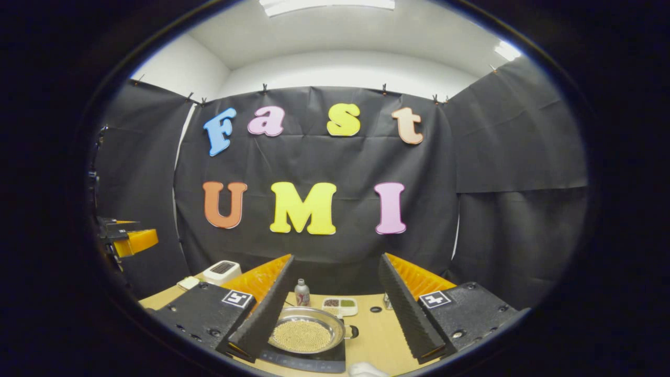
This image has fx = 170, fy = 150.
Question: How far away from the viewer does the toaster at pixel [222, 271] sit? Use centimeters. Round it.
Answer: 58 cm

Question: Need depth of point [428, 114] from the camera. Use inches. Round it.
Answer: 36 in

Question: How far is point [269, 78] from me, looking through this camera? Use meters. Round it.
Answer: 1.03 m

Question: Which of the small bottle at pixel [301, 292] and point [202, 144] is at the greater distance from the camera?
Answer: point [202, 144]

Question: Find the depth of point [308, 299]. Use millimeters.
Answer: 580 mm

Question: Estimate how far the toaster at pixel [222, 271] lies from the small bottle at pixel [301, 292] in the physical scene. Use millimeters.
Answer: 401 mm

